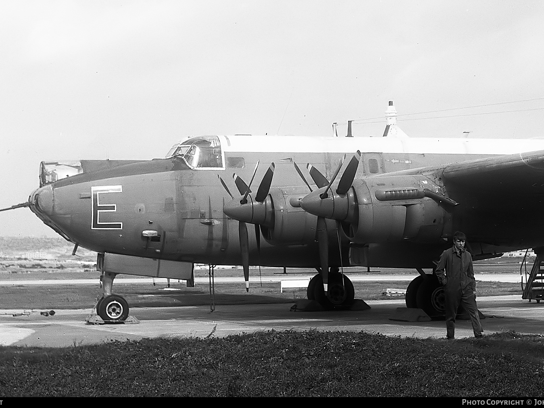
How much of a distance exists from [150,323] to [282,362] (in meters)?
7.30

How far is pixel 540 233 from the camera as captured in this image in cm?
1486

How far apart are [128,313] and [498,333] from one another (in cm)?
731

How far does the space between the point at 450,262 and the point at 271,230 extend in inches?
158

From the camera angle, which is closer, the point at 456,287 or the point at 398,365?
the point at 398,365

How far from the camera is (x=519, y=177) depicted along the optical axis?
1326cm

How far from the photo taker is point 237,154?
16011 millimetres

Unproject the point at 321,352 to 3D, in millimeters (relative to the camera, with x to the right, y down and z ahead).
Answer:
(560, 1693, 8285)

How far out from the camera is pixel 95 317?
14.6 meters

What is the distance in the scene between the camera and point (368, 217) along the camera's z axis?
13.0 meters

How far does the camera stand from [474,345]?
31.5 feet

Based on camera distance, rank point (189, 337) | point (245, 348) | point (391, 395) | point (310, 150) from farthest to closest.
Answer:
point (310, 150) > point (189, 337) > point (245, 348) > point (391, 395)

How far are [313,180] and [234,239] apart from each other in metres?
2.10

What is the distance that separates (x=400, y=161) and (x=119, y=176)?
641cm

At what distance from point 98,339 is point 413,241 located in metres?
6.08

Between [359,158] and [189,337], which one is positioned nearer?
[189,337]

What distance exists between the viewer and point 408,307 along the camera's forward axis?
1563cm

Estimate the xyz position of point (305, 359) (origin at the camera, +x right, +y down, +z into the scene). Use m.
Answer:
(0.36, 1.71, 7.99)

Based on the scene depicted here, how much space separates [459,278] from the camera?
36.6 feet

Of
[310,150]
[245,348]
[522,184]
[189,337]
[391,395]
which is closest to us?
[391,395]

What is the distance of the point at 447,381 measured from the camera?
714 centimetres

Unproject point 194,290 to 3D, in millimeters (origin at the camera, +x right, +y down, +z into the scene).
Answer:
(-2894, 3231, 27012)

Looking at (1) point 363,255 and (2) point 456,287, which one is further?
(1) point 363,255
